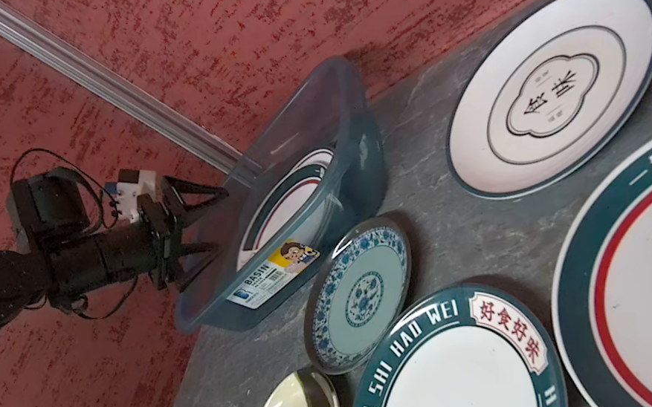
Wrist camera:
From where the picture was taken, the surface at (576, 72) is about 0.393 meters away.
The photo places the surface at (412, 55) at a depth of 0.640 meters.
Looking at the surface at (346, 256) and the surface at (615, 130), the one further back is the surface at (346, 256).
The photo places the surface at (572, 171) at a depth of 0.340 meters.
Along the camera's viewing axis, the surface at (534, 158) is 0.389 meters out.
